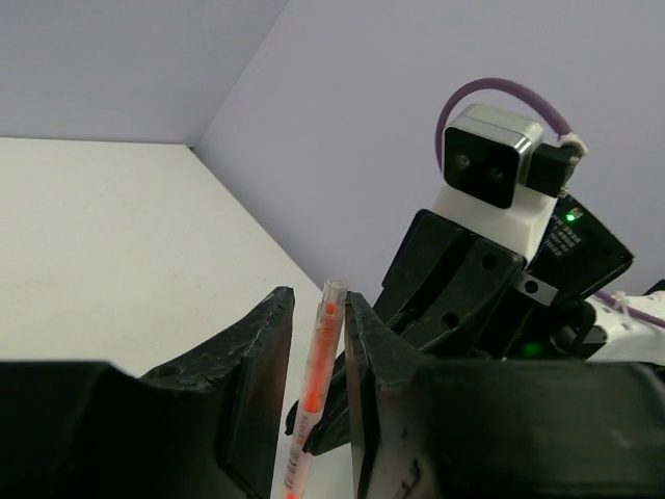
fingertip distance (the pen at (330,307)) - 0.010 m
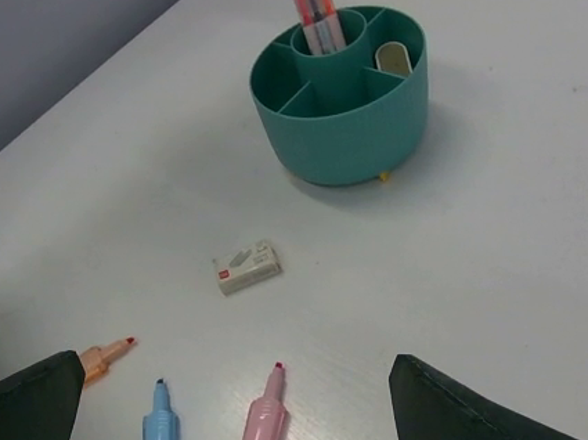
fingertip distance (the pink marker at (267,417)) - 0.251 m
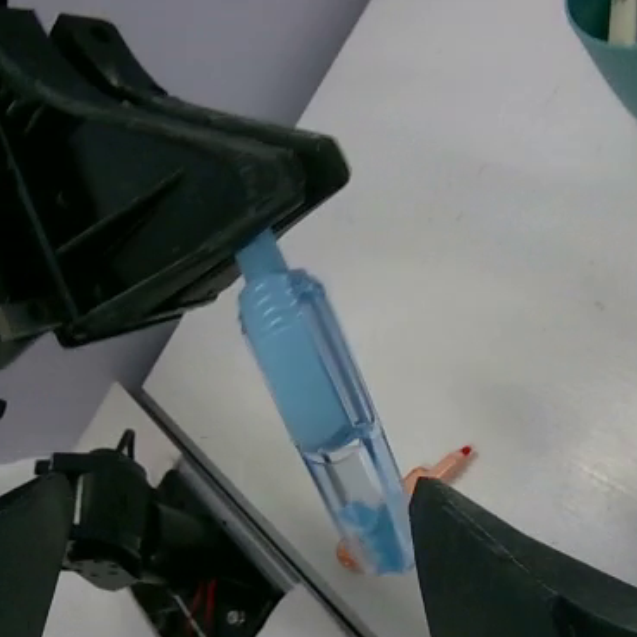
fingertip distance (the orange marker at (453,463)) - 0.292 m
